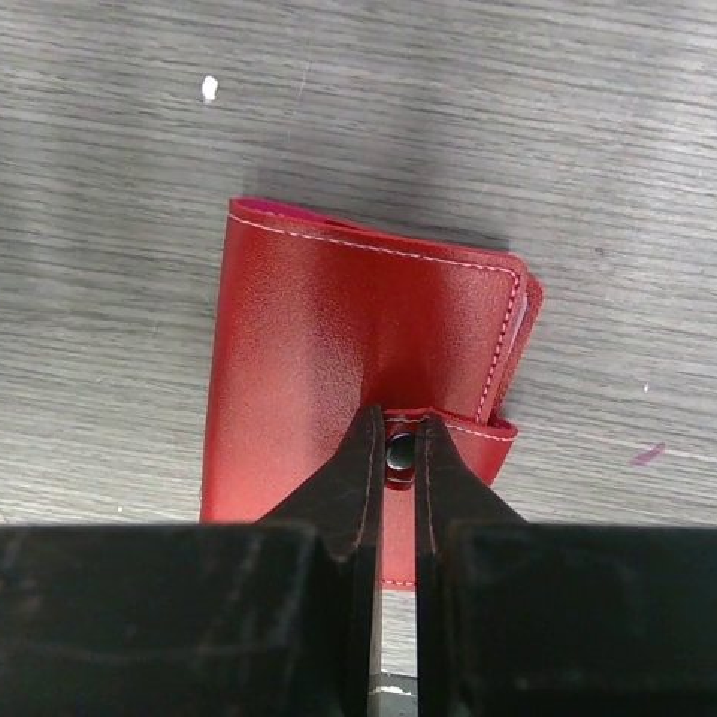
Operator: how far in front of the tool tip is the closed card holder near (368, 360), along the approach
Report lengths in m. No need to be exact. Number only.
Robot: 0.01
